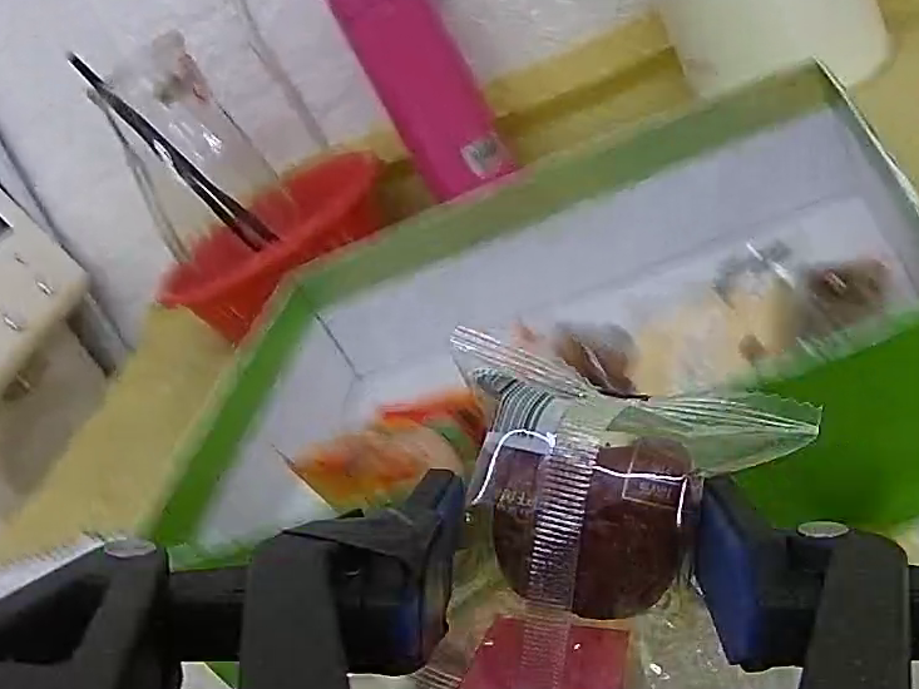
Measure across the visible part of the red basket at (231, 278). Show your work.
True span ~ 15.8 cm
Edges: (193, 312), (379, 161)
Span in pixels = sqrt((379 - 193)**2 + (312 - 161)**2) = 240 px
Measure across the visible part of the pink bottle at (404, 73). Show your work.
True span ~ 5.9 cm
Edges: (374, 89), (456, 48)
Span in pixels = sqrt((456 - 374)**2 + (89 - 48)**2) = 92 px
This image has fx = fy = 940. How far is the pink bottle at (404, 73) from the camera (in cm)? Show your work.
Distance from the camera = focal length * true span / span in pixels = 940 * 5.9 / 92 = 60.3 cm
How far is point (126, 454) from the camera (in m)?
0.54
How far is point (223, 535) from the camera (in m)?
0.33
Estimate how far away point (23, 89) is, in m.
0.70
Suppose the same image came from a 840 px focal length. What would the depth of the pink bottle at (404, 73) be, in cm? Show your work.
Distance from the camera = focal length * true span / span in pixels = 840 * 5.9 / 92 = 53.9 cm
